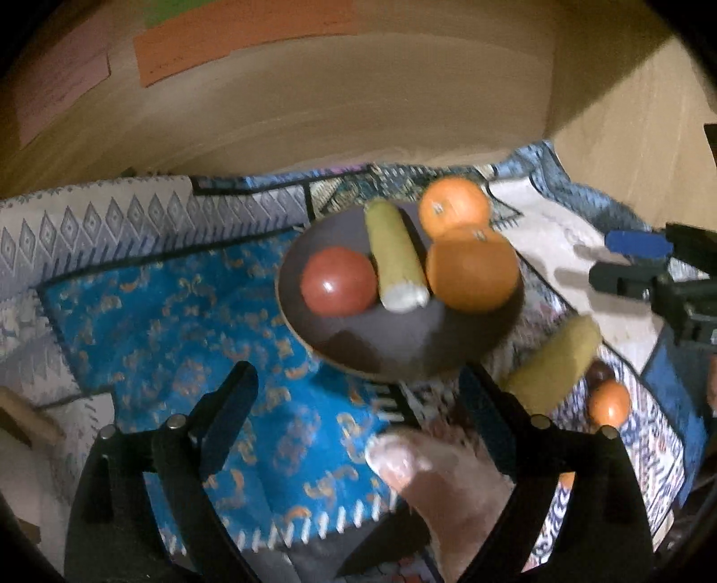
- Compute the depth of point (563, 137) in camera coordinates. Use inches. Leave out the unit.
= 11.3
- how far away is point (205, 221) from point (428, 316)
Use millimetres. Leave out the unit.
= 193
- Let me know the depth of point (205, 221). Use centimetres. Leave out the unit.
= 19.9
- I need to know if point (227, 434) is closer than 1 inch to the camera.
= no
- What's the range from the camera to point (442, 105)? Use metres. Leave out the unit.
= 0.262
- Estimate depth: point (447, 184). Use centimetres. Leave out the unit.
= 20.9
